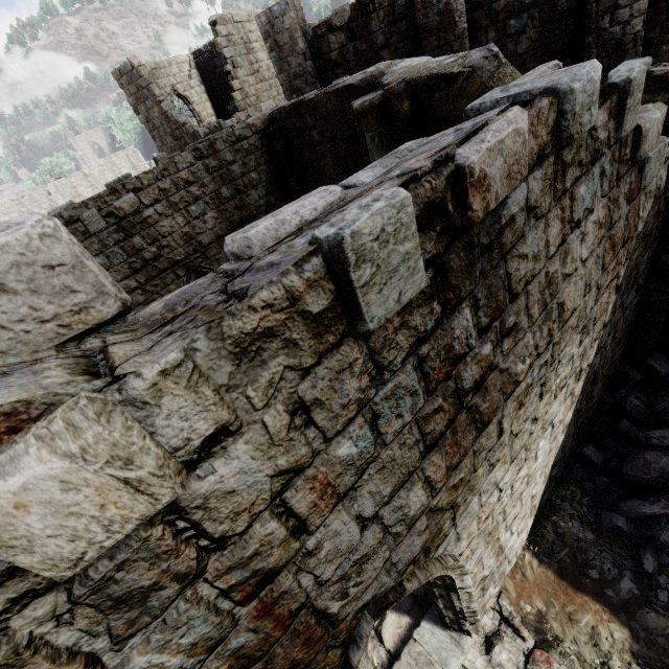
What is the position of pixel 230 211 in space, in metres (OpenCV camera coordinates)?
(-3.20, -3.78, 10.30)

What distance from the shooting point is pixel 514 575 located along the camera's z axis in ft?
17.7

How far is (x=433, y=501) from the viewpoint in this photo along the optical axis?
2422 mm

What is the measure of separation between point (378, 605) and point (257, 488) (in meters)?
1.63

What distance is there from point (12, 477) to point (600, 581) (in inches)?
282

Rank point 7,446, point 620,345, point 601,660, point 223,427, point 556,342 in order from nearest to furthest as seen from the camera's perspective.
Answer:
point 7,446 < point 223,427 < point 556,342 < point 601,660 < point 620,345

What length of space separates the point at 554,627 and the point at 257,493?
611 cm

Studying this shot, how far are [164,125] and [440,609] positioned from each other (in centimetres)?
2283

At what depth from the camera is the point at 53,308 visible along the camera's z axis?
114 cm

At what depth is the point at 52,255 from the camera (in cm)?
110

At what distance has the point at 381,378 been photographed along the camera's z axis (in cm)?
168

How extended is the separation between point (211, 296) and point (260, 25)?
14.4m

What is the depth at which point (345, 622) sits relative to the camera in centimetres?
209

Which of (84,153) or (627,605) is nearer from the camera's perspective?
(627,605)

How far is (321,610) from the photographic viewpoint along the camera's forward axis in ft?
6.20

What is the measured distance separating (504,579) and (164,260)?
10.5 metres

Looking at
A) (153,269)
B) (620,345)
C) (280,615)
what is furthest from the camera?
(153,269)

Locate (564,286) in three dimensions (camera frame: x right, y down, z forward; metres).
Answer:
(2.06, -0.43, 2.99)

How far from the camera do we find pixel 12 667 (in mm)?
955

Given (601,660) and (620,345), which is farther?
(620,345)

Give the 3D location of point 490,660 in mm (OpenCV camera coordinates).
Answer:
(2248, 4685, 4812)

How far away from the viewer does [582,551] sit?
17.4 feet

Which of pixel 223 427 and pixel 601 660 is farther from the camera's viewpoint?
pixel 601 660
